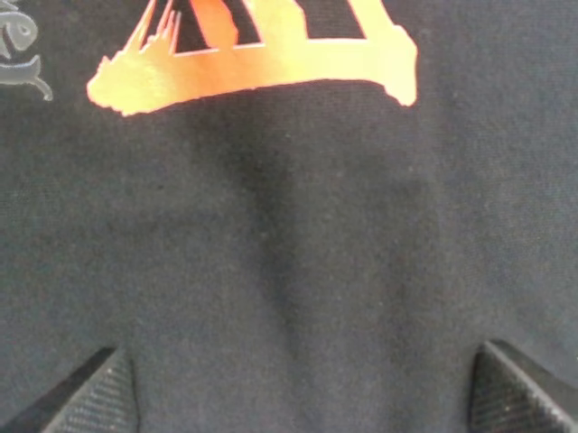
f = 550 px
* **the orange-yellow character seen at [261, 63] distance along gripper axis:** 3.2 cm
